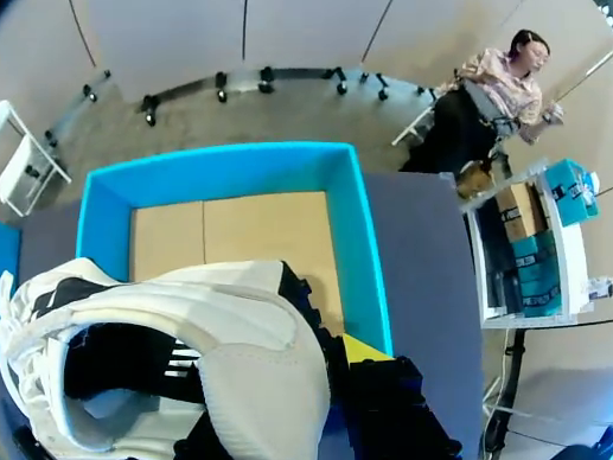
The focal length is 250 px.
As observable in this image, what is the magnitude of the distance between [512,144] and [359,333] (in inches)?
92.89

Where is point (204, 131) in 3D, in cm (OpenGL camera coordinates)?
(-61.5, 59.9, -133.3)

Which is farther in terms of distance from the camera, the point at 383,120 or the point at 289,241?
the point at 383,120

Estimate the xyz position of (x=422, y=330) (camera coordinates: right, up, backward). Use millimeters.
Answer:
(213, -183, -398)

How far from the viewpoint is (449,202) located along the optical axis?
497mm

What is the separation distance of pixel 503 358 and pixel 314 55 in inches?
98.75

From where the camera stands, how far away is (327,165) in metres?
0.351

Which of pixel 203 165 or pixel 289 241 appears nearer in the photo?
pixel 203 165

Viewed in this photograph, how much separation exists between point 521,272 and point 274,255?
1.309 metres

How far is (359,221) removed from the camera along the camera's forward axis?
0.988 feet

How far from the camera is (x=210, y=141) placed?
51.83 inches

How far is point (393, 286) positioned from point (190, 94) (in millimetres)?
1721

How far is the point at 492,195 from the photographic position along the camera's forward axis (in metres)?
1.125

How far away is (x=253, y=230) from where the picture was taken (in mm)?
398

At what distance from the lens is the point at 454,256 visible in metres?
0.458

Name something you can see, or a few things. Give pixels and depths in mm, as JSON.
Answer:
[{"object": "box", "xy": [356, 249], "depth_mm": 317}]

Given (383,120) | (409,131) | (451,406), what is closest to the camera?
(451,406)

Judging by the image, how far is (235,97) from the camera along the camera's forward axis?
1440 mm
